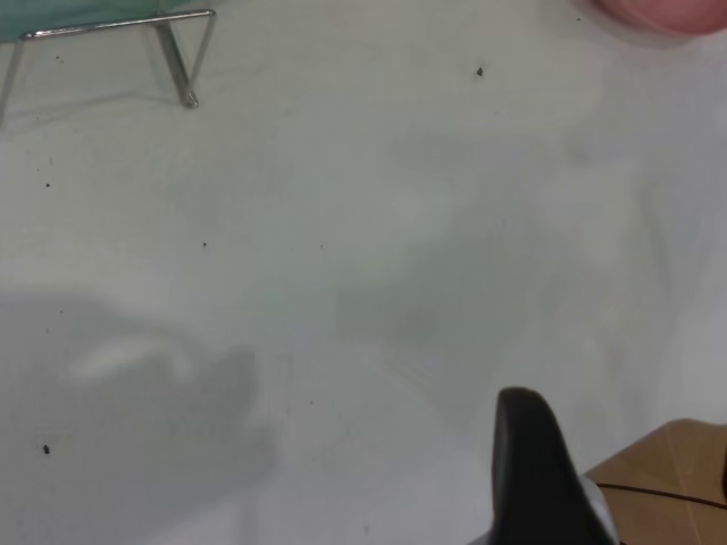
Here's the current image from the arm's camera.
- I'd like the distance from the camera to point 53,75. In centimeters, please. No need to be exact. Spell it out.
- Twenty-nine centimetres.
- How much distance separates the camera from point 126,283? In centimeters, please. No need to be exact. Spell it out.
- Thirty centimetres.
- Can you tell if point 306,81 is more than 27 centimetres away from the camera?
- Yep.
